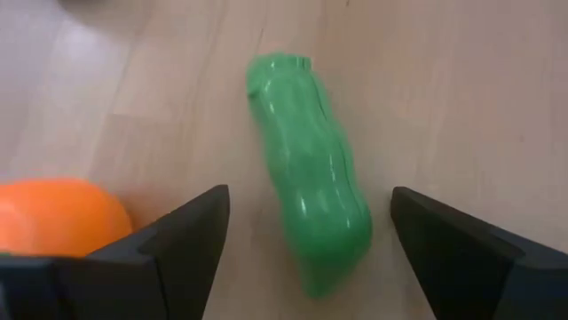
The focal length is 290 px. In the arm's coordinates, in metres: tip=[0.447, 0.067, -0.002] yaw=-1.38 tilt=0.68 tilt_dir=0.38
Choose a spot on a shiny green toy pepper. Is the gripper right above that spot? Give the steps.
Shiny green toy pepper: at (311, 169)
Going straight down, the gripper lands at: (310, 205)
Gap right in the picture ≈ 0.002 m
Gap up in the picture ≈ 0.008 m
Picture right, in the arm's axes = (cos(yaw), sin(yaw)) = (cos(-1.38), sin(-1.38)) = (0.190, -0.982)
Picture up, in the arm's axes = (-sin(yaw), cos(yaw)) = (0.982, 0.190)
Move = gap right × picture right + gap up × picture up = 0.002 × (0.190, -0.982) + 0.008 × (0.982, 0.190) = (0.008, 0.000) m
Target = tip + move = (0.447, 0.067) + (0.008, 0.000) = (0.455, 0.067) m
Length of the move = √(0.008² + 0.000²) = 0.008 m
Lined up (within 0.02 m)? 0.008 < 0.02, so yes
